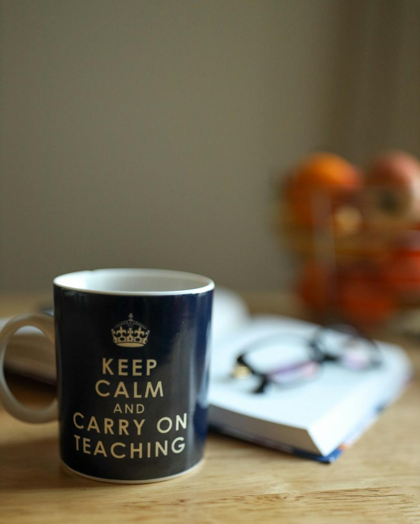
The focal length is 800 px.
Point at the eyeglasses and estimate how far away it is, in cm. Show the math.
Pixel: (305, 355)
Edge pixels: (234, 366), (377, 344)
Size in pixels = sqrt((377 - 234)**2 + (366 - 344)**2) = 145 px
Real size ~ 11.2 cm
Distance = focal length * real size / size in pixels = 800 * 11.2 / 145 = 61.8 cm
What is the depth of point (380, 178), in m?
0.747
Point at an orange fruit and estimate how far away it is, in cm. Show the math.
Pixel: (321, 188)
Edge pixels: (291, 215), (348, 162)
Size in pixels = sqrt((348 - 291)**2 + (215 - 162)**2) = 78 px
Real size ~ 7.5 cm
Distance = focal length * real size / size in pixels = 800 * 7.5 / 78 = 76.9 cm
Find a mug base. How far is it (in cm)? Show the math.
Pixel: (133, 482)
Edge pixels: (66, 468), (203, 462)
Size in pixels = sqrt((203 - 66)**2 + (468 - 462)**2) = 137 px
Real size ~ 7.6 cm
Distance = focal length * real size / size in pixels = 800 * 7.6 / 137 = 44.4 cm
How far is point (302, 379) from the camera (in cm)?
57.4
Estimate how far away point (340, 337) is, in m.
0.685
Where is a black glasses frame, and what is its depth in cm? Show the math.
Pixel: (312, 350)
Edge pixels: (233, 368), (374, 340)
Size in pixels = sqrt((374 - 233)**2 + (368 - 340)**2) = 144 px
Real size ~ 11.1 cm
Distance = focal length * real size / size in pixels = 800 * 11.1 / 144 = 61.7 cm
